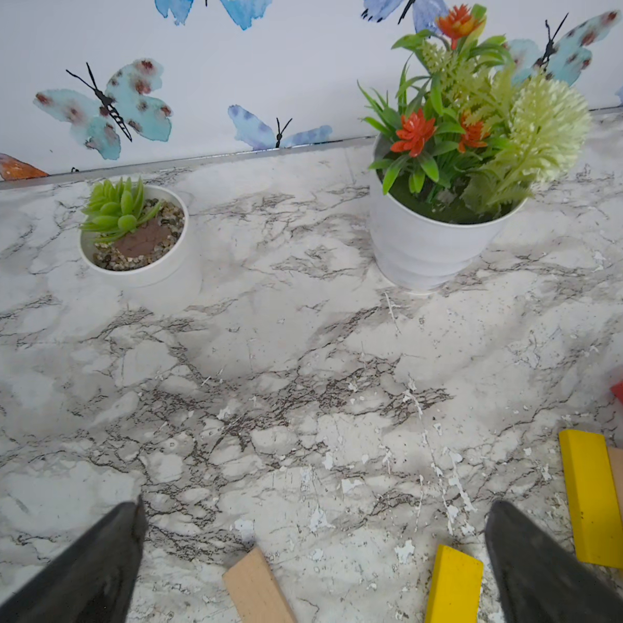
fingertips—the larger flower pot at pixel (422, 249) distance?
Answer: 9.6 inches
Where does the yellow block at pixel (595, 513) sit, left or right, with respect to the gripper?
Answer: right
does the tool need to go right to center on the small succulent pot at pixel (162, 286)
(Y/N)
Answer: N
How far does the arm still need to advance before the fingertips are even with the small succulent pot at pixel (162, 286)?
Answer: 8.9 inches
